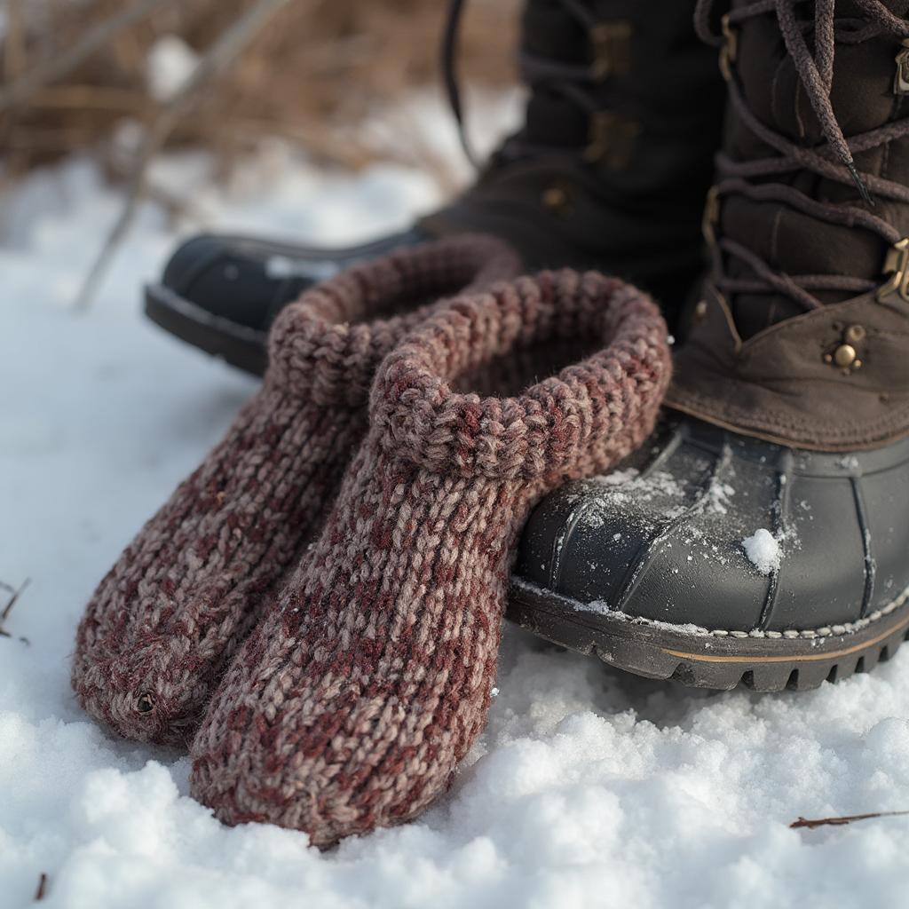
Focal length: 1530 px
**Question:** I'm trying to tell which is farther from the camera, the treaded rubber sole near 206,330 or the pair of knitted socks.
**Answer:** The treaded rubber sole

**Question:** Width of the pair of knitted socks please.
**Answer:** 111 millimeters

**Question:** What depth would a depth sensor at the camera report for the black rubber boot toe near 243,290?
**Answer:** 685 millimeters

